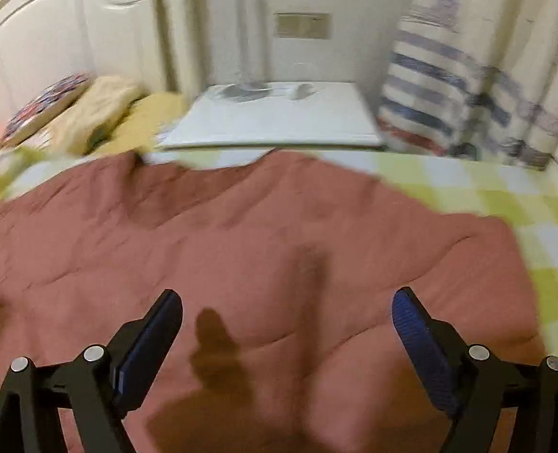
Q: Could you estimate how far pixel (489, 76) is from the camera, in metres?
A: Depth: 0.400 m.
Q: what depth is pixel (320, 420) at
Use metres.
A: It's roughly 0.109 m from the lens.
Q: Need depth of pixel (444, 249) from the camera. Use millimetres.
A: It's roughly 164 mm from the lens.
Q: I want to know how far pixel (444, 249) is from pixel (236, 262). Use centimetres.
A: I'd say 12.7 cm.
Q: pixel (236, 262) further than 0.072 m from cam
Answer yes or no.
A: Yes
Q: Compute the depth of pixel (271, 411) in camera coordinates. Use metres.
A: I'd estimate 0.108 m.
